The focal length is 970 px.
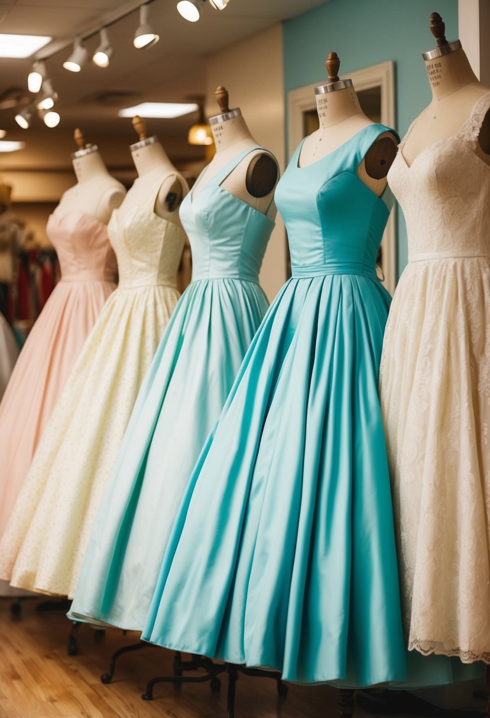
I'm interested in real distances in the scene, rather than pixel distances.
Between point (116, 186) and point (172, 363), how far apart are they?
1.09m

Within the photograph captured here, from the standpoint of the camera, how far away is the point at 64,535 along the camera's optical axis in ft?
10.3

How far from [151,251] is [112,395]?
524mm

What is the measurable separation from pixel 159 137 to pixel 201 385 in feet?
8.71

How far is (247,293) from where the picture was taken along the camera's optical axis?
9.80 ft

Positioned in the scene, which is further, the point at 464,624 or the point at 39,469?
the point at 39,469

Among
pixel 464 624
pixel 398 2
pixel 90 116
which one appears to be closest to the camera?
pixel 464 624

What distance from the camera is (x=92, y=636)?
3578 millimetres

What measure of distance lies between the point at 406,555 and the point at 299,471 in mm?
306

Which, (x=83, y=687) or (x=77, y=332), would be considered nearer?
(x=83, y=687)

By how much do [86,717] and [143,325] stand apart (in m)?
1.29

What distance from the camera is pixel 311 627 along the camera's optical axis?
215 cm

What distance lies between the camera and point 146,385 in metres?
3.04

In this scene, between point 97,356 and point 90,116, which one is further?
point 90,116

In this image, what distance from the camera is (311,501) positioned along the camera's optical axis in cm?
219

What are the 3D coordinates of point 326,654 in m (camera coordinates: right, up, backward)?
(0.18, -0.64, -2.09)

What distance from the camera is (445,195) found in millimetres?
2219

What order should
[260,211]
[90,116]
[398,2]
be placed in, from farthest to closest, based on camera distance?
[90,116]
[398,2]
[260,211]

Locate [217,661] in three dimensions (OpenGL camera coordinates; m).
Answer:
(-0.10, -1.06, -3.39)

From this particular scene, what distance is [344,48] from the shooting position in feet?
12.7

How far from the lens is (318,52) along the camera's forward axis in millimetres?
4059

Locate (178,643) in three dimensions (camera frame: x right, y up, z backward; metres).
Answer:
(-0.16, -0.68, -2.31)

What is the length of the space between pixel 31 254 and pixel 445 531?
369cm
